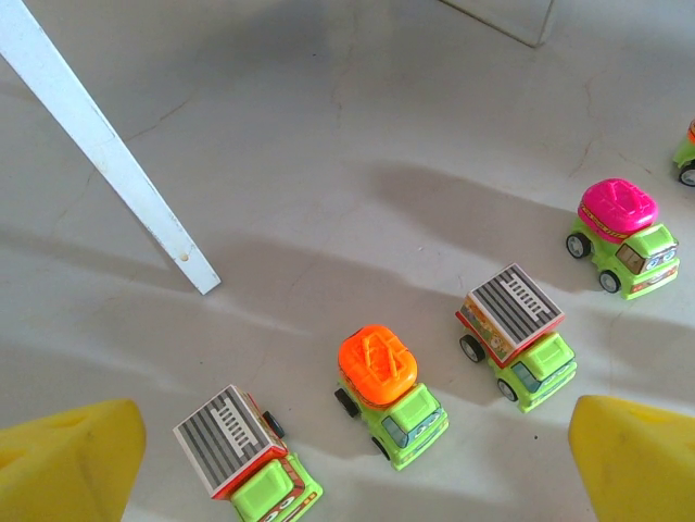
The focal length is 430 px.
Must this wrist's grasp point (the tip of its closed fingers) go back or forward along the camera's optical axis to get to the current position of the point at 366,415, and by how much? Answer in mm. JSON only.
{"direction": "forward", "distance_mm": 78}

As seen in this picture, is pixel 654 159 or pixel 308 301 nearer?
pixel 308 301

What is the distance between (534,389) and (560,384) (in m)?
0.019

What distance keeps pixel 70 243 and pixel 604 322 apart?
286 millimetres

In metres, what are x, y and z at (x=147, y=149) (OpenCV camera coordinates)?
(-0.131, -0.072, 0.277)

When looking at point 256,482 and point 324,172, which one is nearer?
point 256,482

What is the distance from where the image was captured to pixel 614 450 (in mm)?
79

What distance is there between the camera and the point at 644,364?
18.7 cm

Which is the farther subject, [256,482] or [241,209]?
[241,209]

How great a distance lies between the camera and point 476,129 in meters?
0.267

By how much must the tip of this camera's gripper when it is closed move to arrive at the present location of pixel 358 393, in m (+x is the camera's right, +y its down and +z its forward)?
(0.003, 0.015, 0.067)

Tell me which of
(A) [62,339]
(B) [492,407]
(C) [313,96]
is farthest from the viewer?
(C) [313,96]

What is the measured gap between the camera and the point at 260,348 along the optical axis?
20.3 centimetres

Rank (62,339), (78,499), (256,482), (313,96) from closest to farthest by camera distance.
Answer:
(78,499) → (256,482) → (62,339) → (313,96)

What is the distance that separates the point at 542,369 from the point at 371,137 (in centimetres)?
17.1

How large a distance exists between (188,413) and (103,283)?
9.0cm

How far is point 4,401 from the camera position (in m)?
0.198

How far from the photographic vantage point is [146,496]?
174mm

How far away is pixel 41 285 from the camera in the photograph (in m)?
0.230

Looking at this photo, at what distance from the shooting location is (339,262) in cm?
22.5

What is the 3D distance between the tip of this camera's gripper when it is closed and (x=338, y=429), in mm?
97

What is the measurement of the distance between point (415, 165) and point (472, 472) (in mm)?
165

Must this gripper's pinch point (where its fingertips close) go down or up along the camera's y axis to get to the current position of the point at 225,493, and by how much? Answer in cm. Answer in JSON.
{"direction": "down", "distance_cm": 4.4}

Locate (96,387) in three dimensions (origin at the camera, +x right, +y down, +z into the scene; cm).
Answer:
(-11.8, 6.0, 19.9)

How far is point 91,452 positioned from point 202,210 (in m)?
0.186

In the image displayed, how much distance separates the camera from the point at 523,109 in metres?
0.273

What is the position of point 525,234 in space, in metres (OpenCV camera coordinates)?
(0.094, -0.014, 0.225)
